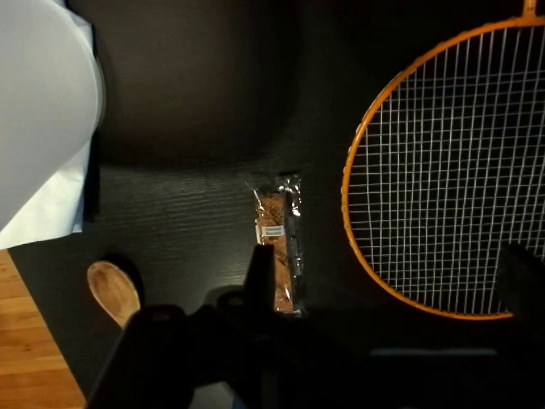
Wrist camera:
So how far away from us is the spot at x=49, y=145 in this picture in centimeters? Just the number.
28.0
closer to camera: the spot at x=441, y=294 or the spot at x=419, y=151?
spot at x=419, y=151
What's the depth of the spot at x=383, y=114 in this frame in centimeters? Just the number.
35.3
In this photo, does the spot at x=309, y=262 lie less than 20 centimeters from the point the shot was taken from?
No.
